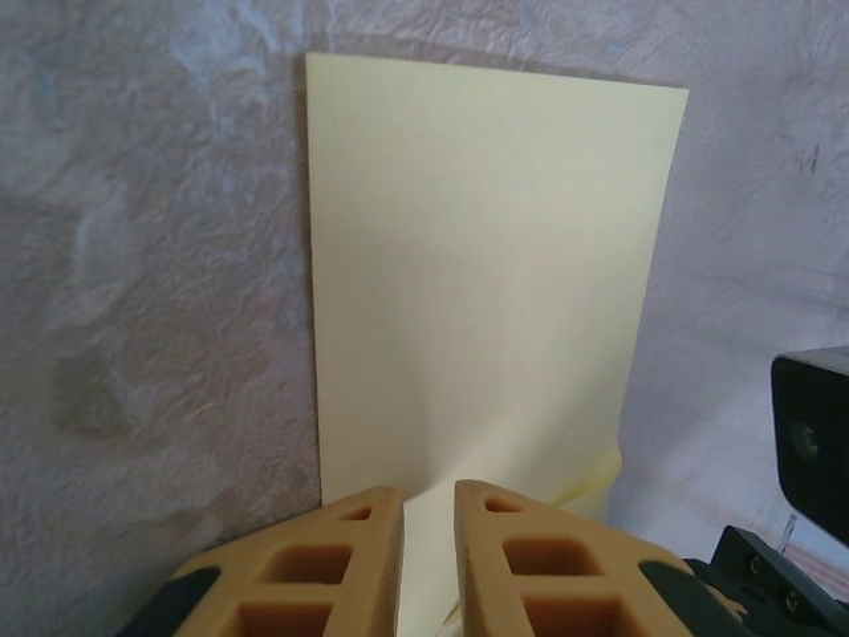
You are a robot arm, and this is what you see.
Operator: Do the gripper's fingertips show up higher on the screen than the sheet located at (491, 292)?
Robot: no
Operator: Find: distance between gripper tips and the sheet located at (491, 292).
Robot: 4.0 cm
